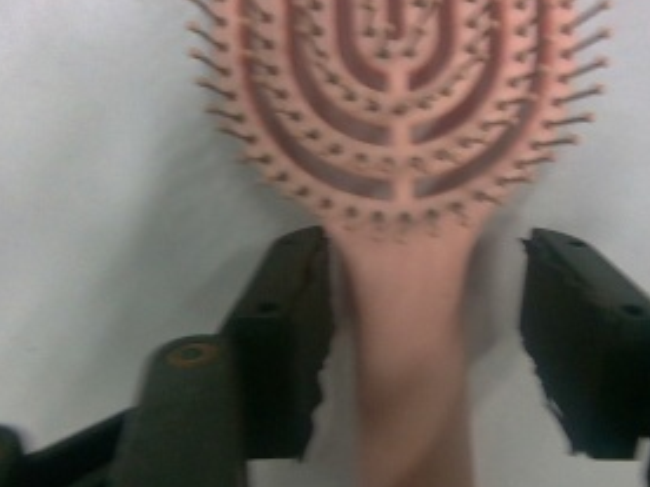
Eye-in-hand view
Tell me how far it is between pixel 545,410 and pixel 288,262. Give it in mm. Digits only.
Answer:
78
How far away from the viewer does pixel 422,219 sit in mm? Digits only.
Answer:
86
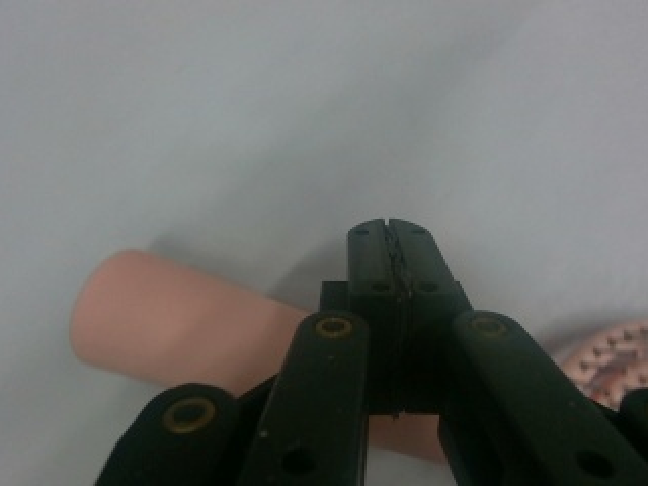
Tell me how far it is between pixel 397,322 and pixel 171,45. Give it in mm. Digits only.
Answer:
128
How far away from the viewer does pixel 430,322 sit in mm? Digits only.
Answer:
80
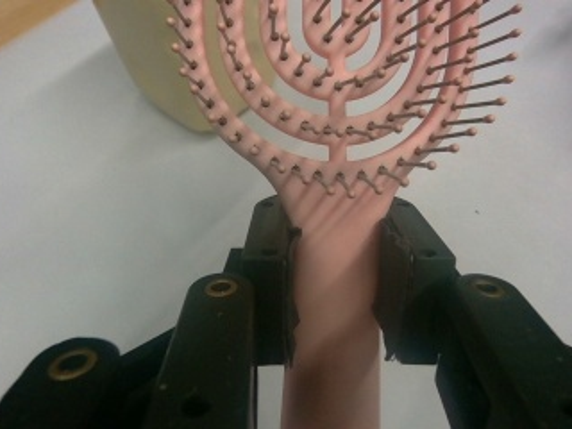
Tell me how far it is between pixel 308,79 and pixel 490,206. Give it in mm. Digits only.
Answer:
214
How far away from the viewer does pixel 70,152 sit in mm? Digits only.
Answer:
271
